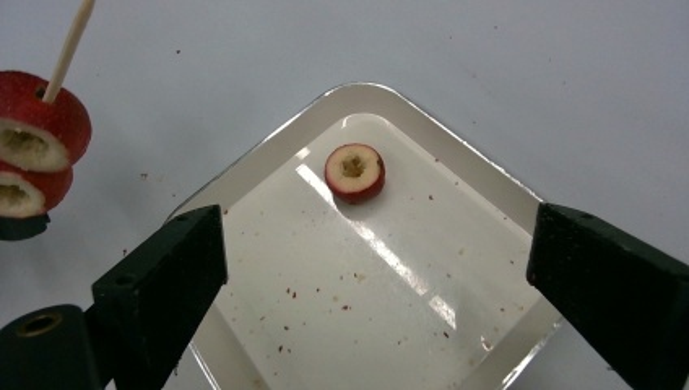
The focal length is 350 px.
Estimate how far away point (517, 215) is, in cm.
16.0
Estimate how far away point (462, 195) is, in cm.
17.2
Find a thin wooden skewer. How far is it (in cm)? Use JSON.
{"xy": [56, 85], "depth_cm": 10.9}
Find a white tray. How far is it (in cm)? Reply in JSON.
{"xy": [379, 298], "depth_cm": 15.7}
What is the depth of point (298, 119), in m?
0.19
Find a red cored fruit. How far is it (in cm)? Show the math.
Position in the image: (355, 166)
Edges: (355, 143), (355, 203)
Size in pixels = 203 - 143 = 60 px
Actual size ≈ 2.9 cm
Depth = focal length · actual size / size in pixels = 350 · 2.9 / 60 = 16.9 cm
